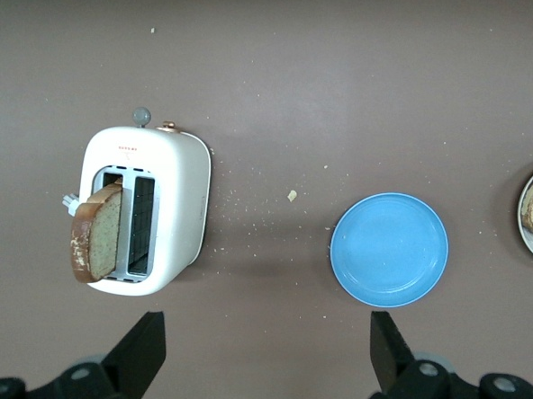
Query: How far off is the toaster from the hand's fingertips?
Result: Roughly 0.327 m.
